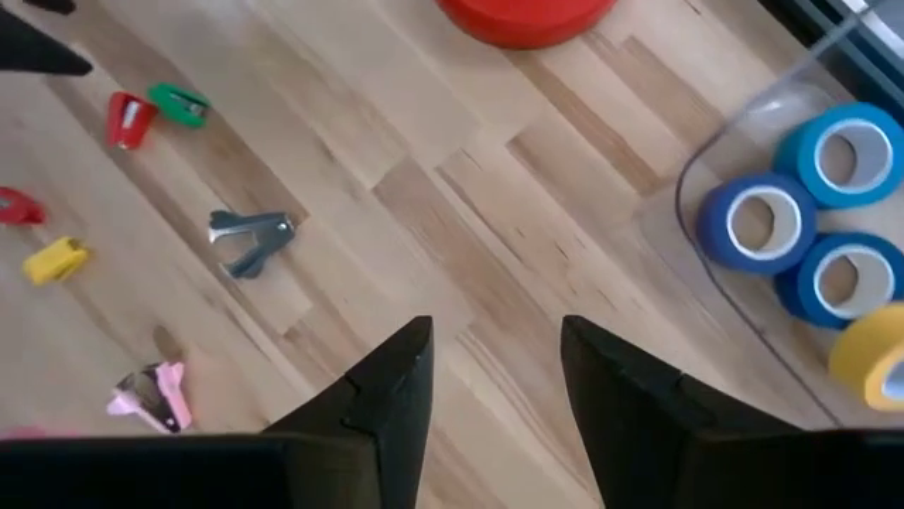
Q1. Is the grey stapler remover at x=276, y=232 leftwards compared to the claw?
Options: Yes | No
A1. Yes

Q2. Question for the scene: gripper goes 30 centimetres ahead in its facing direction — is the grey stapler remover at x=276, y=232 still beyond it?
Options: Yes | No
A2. No

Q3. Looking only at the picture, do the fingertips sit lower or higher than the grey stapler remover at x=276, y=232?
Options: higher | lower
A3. lower

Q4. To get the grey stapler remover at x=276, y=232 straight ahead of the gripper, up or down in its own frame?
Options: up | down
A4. down

